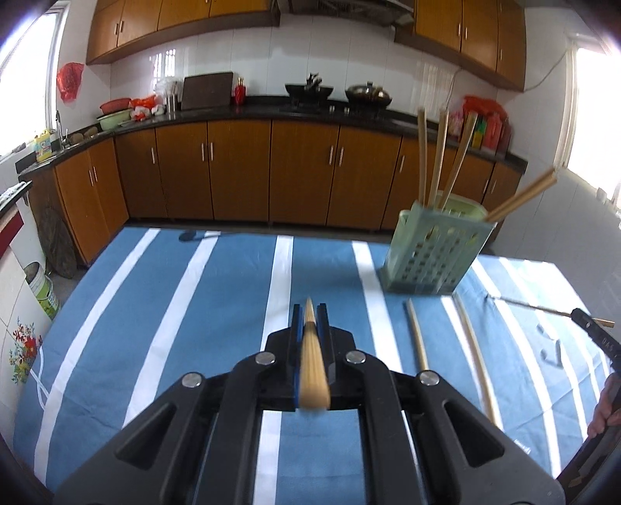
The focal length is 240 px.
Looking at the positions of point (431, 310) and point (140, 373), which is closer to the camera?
point (140, 373)

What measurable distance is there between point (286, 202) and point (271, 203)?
0.096 metres

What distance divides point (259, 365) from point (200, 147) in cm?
145.4

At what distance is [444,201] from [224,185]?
1375 mm

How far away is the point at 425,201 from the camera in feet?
0.838

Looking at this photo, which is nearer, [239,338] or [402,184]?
[239,338]

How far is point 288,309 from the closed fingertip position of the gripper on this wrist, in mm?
169

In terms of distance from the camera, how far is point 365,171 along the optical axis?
134.3 centimetres

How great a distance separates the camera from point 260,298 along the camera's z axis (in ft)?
0.991

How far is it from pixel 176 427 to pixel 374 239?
1.621m

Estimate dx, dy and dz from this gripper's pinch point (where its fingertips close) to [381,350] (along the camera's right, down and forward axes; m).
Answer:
(0.084, 0.079, 0.125)

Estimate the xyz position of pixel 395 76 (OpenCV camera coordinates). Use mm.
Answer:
(666, -1374, 1389)

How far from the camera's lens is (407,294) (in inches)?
13.17

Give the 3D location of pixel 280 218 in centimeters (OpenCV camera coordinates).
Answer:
(-19.5, -22.7, 153.7)

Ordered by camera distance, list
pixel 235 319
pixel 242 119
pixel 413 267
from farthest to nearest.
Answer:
pixel 242 119
pixel 413 267
pixel 235 319

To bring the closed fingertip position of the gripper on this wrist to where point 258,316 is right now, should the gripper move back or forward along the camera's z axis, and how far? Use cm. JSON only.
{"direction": "forward", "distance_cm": 15.0}

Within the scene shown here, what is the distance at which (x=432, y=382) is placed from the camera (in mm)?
63

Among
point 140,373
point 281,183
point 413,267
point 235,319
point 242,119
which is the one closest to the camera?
point 140,373

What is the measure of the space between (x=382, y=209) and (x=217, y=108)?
133.8 centimetres

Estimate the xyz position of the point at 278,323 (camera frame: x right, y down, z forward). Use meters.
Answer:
(-0.038, 0.083, 0.275)

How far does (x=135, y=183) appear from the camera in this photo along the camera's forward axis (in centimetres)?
130.0

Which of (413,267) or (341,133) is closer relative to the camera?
(413,267)

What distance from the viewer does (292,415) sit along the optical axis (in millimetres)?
188

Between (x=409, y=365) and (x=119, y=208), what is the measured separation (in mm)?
1909

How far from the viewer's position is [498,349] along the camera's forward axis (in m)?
0.251

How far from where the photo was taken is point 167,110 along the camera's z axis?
1406mm

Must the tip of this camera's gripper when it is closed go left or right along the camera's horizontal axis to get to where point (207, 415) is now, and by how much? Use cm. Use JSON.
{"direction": "left", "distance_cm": 3.3}
